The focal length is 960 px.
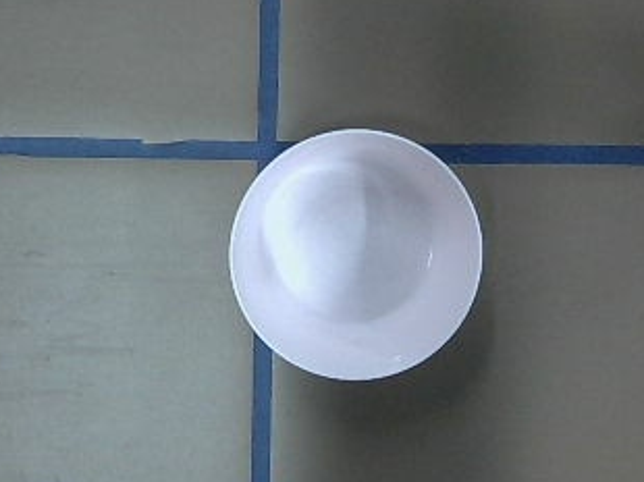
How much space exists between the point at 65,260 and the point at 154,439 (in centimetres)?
10.5

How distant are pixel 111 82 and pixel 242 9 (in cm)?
7.6

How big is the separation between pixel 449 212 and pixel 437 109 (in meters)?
0.057

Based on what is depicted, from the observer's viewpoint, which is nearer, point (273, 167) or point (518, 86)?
point (273, 167)

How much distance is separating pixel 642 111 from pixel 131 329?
11.26 inches

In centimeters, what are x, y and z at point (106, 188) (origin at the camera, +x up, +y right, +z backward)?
(2.7, -11.0, -49.0)

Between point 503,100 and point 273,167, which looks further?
point 503,100

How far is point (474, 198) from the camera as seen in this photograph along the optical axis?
0.497 metres

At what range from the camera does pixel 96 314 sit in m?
0.500

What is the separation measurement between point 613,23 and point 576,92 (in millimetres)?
39

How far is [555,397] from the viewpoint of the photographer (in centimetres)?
51.5

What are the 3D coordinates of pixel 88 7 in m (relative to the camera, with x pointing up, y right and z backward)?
(0.117, -0.118, -0.476)

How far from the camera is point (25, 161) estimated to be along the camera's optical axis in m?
0.486

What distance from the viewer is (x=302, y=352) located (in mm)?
474

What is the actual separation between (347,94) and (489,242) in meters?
0.106

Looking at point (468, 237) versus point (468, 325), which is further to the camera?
point (468, 325)

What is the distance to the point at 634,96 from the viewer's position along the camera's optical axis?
49.2 centimetres

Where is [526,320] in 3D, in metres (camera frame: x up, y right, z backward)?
(-0.041, 0.106, -0.508)

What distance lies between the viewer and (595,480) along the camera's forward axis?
52.2 cm

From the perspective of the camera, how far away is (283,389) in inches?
20.03

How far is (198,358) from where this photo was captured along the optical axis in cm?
50.5
